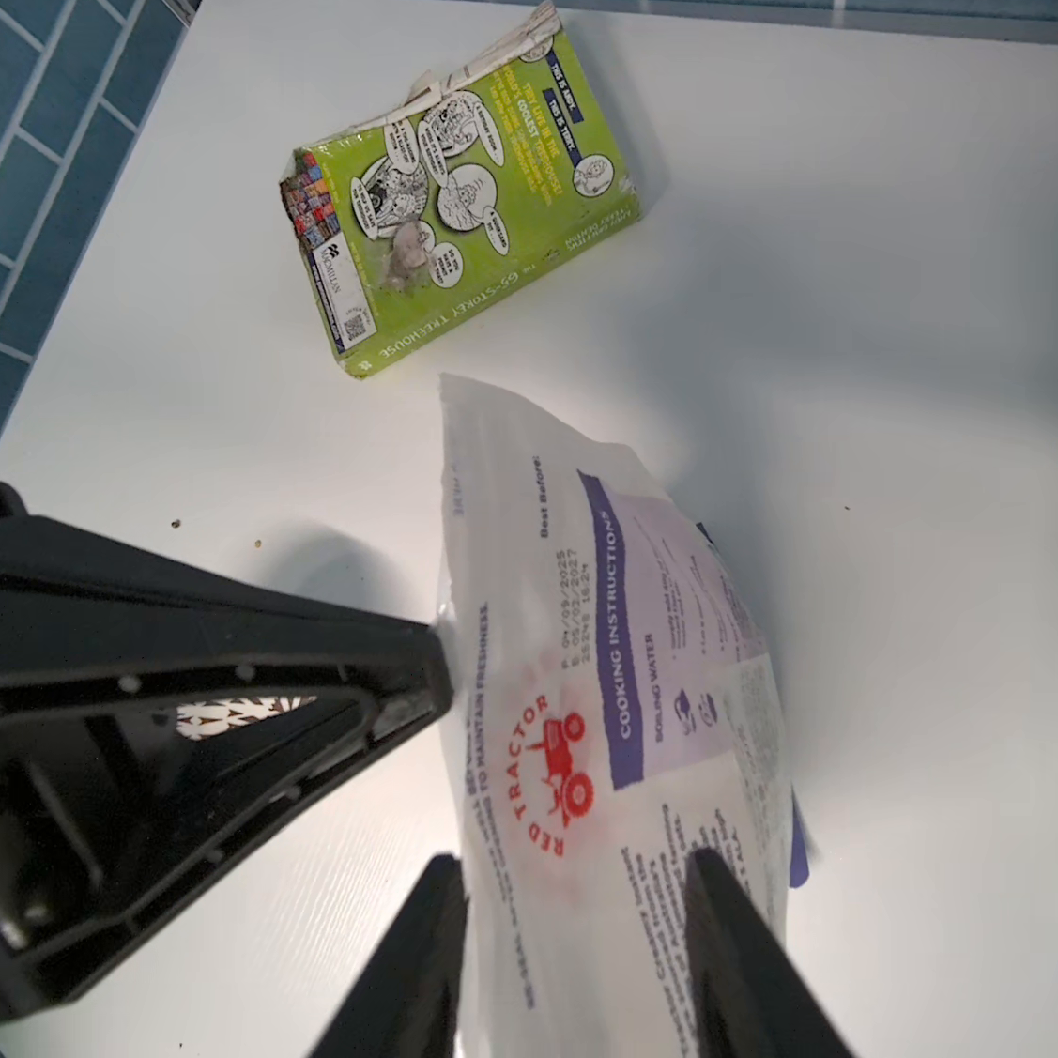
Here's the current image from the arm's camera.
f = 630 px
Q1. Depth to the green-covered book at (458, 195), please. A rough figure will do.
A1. Maybe 36 centimeters.

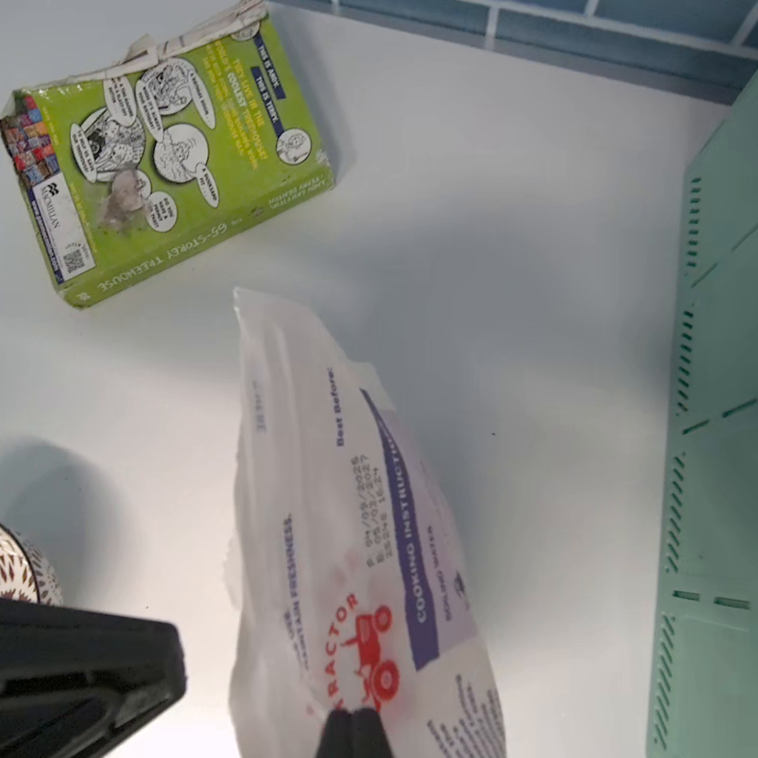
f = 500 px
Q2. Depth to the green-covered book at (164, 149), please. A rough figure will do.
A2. Maybe 32 centimeters.

